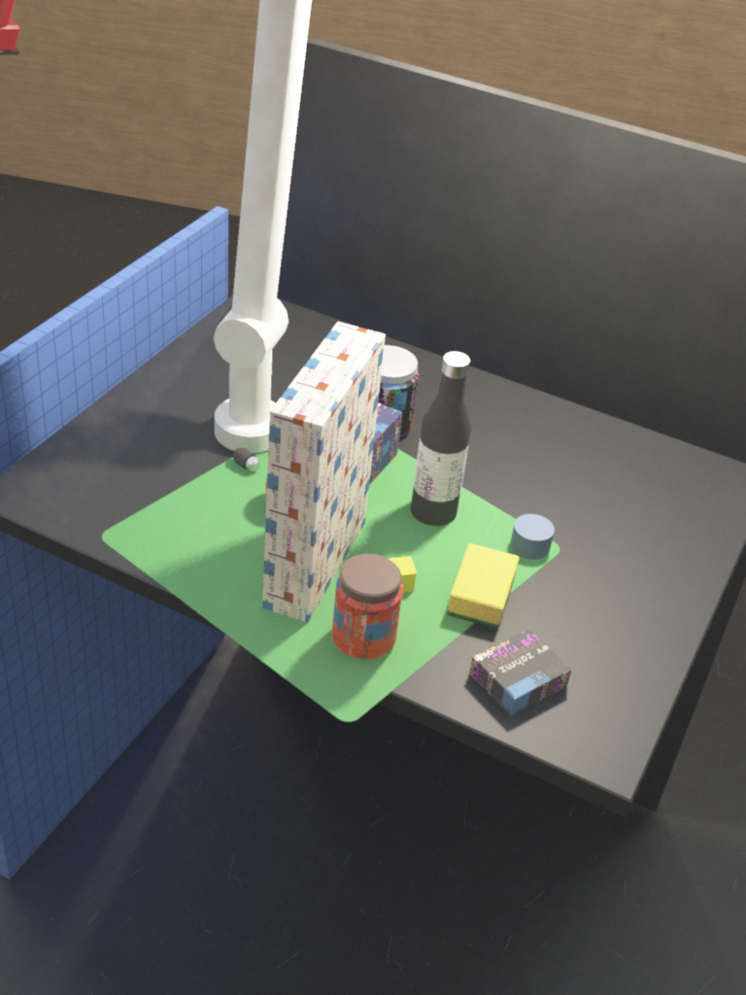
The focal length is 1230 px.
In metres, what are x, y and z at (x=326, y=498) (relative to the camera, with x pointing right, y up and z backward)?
(-0.050, -0.002, -1.317)

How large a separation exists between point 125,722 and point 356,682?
1.020 m

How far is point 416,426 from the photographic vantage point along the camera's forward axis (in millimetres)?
1704

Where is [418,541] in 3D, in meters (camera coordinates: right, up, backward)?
(0.056, -0.055, -1.518)

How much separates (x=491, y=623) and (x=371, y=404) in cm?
28.6

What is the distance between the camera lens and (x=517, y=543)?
4.943 feet

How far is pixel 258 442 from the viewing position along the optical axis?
5.288 ft

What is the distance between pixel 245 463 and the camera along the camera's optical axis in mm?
1589

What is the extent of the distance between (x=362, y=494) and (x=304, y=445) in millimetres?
248

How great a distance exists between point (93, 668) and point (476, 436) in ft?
2.599

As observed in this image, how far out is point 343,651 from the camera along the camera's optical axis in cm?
135.6

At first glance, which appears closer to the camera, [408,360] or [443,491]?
[443,491]

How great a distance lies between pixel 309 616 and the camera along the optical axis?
4.565ft

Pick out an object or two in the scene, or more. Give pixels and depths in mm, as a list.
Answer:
- jar (367,606): 1305 mm
- plug (246,460): 1586 mm

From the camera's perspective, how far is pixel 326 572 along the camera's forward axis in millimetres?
1413

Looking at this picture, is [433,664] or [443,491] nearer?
[433,664]

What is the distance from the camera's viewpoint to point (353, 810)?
2.209 m

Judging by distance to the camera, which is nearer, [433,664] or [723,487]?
[433,664]
